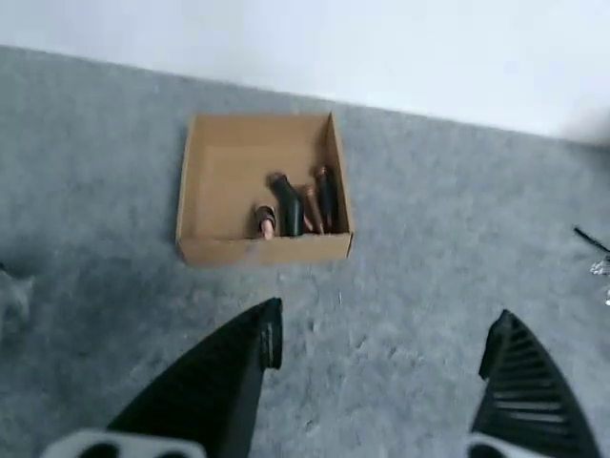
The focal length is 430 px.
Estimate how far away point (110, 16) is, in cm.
49.3
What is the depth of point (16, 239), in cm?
40.2
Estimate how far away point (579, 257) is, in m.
0.421
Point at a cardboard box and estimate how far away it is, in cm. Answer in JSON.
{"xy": [224, 158], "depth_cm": 46.4}
